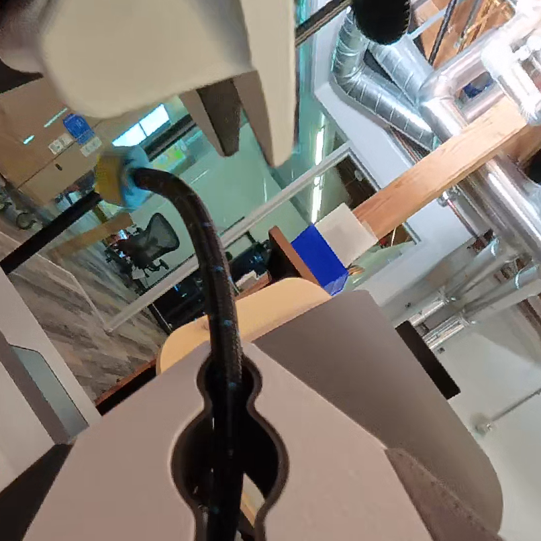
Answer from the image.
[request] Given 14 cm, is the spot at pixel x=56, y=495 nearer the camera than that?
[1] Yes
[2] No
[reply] [1] Yes
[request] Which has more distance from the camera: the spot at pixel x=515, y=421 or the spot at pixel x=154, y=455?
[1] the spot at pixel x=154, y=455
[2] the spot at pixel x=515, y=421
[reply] [2] the spot at pixel x=515, y=421
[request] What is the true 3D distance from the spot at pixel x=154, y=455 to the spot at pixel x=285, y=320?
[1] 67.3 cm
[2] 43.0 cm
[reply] [2] 43.0 cm
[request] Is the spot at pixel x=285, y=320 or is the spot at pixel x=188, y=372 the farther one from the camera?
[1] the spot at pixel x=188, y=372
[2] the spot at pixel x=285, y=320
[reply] [2] the spot at pixel x=285, y=320
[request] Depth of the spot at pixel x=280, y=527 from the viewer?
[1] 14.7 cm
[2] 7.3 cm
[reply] [2] 7.3 cm
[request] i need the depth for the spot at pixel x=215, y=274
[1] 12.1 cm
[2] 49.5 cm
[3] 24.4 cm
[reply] [1] 12.1 cm
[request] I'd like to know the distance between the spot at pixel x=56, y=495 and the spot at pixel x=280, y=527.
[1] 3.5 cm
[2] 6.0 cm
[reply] [1] 3.5 cm
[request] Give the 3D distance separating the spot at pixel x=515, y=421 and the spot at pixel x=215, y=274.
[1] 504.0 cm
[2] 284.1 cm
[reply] [1] 504.0 cm
